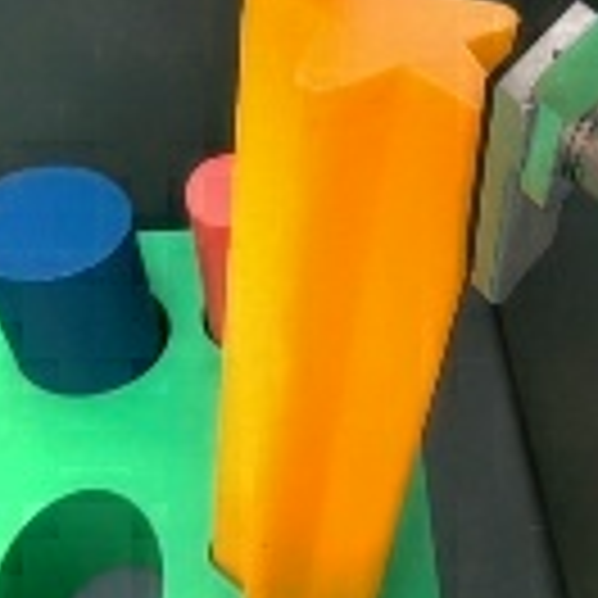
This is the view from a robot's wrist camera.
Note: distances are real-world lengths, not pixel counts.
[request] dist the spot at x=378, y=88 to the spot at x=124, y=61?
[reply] 20 cm.
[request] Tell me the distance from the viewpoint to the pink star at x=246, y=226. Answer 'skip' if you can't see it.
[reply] skip
